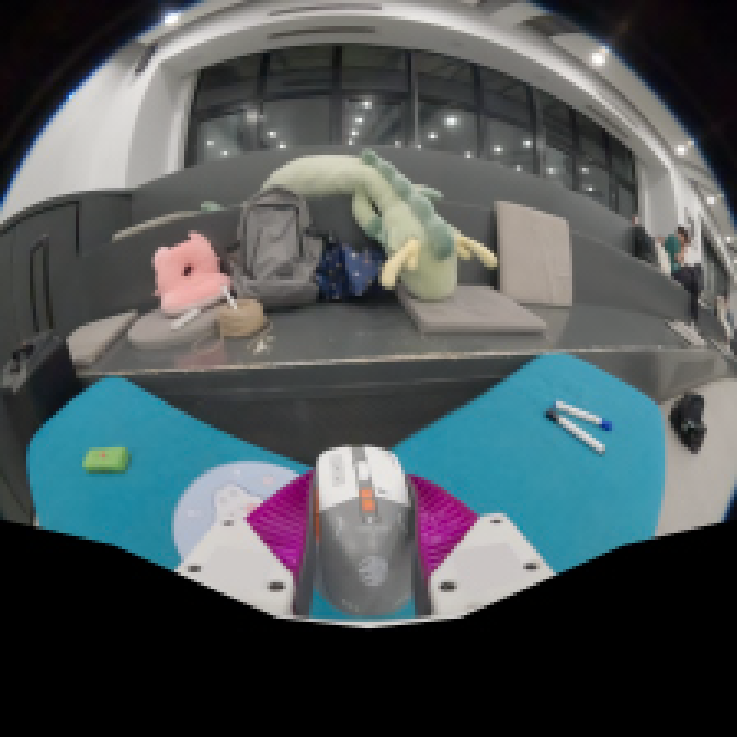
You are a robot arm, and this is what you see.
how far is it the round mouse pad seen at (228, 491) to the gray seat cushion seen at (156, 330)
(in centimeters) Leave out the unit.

71.6

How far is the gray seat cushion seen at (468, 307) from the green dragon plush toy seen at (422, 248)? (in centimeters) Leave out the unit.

25.6

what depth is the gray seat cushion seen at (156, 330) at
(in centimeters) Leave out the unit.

73.8

